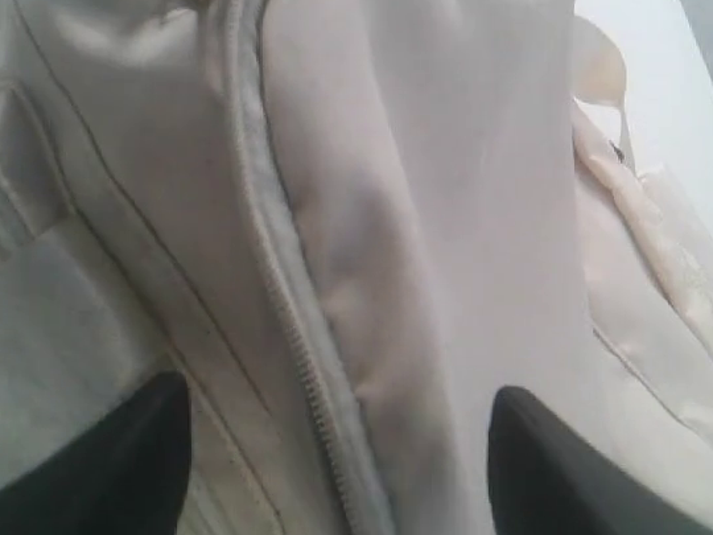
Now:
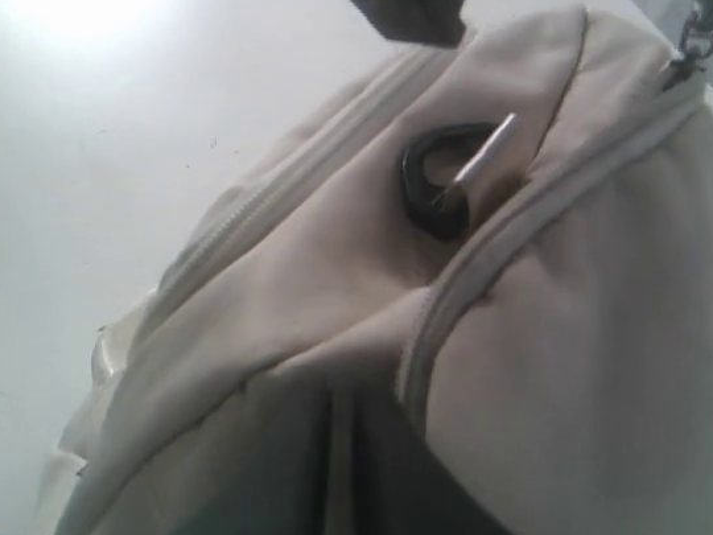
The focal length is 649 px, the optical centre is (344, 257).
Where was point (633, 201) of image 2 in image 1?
out of view
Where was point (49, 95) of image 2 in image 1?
out of view
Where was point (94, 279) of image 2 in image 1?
out of view
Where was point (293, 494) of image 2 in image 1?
on the gripper
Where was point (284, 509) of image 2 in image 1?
on the gripper
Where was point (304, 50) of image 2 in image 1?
out of view
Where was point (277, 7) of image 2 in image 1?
out of view
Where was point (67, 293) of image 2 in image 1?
out of view
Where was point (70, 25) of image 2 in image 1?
out of view
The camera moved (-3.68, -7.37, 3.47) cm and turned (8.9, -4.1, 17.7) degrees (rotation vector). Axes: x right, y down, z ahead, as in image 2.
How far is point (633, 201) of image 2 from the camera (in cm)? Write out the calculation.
In image 1: out of view, so can't triangulate
Depth ≈ 14.9 cm
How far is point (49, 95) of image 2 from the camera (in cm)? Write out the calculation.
In image 1: out of view, so can't triangulate
Depth ≈ 42.1 cm
